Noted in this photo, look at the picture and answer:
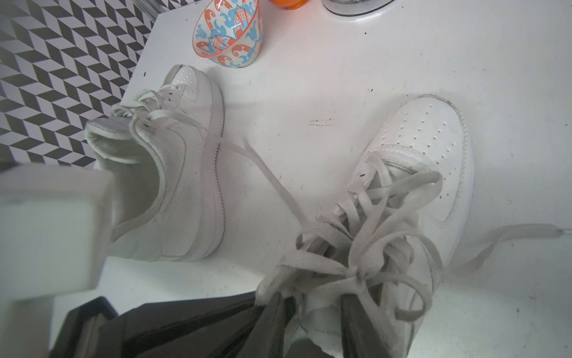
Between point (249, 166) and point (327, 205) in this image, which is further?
point (249, 166)

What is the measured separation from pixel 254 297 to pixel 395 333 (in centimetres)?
6.7

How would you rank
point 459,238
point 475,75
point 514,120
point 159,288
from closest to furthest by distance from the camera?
point 459,238 < point 514,120 < point 475,75 < point 159,288

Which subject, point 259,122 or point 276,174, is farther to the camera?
point 259,122

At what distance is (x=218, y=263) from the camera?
24.7 centimetres

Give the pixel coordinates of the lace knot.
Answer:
[356, 275]

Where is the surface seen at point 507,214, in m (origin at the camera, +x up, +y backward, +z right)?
(-0.022, -0.164, 0.174)

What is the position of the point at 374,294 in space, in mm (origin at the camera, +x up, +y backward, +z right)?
(-45, -89, 35)

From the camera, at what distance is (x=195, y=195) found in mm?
230

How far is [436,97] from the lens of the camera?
168 millimetres

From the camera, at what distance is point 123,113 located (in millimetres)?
224

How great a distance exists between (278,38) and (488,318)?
39.5cm

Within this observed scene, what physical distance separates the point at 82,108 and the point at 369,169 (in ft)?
2.00

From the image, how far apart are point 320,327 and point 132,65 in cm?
67.1

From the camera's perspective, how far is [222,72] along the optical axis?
1.129 ft

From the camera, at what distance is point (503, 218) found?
0.540 feet

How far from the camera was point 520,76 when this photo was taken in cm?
18.7

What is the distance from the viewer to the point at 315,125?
25.1 cm
